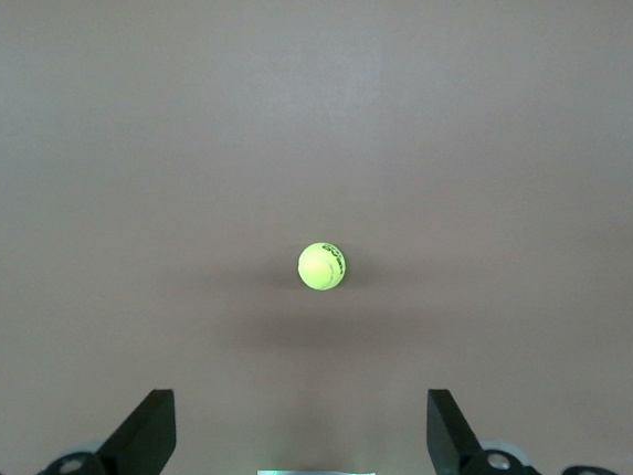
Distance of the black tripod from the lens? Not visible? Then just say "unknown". unknown
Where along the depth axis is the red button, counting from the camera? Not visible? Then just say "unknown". unknown
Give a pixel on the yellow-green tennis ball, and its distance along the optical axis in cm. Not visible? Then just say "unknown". (322, 264), 58.1 centimetres
